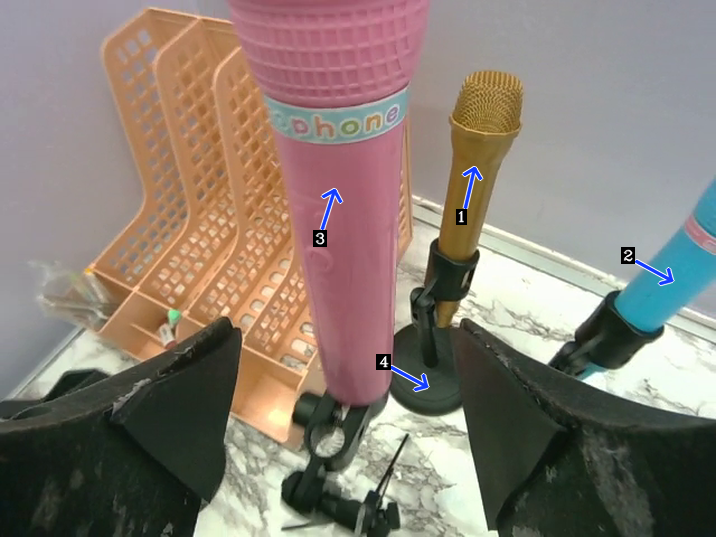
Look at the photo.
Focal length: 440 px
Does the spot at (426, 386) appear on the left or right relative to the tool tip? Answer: right
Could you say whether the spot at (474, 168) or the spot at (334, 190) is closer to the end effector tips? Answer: the spot at (334, 190)
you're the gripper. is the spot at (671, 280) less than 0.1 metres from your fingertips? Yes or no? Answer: no
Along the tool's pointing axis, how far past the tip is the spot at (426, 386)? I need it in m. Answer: 0.14 metres
